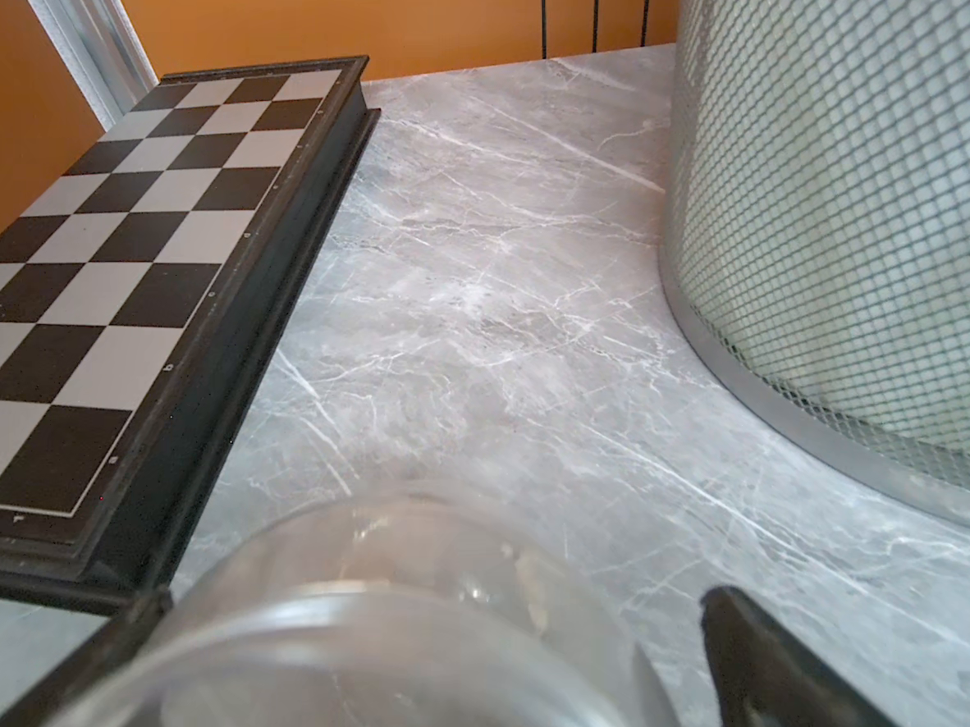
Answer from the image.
the chessboard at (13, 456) from gripper fingertips = 17.1 cm
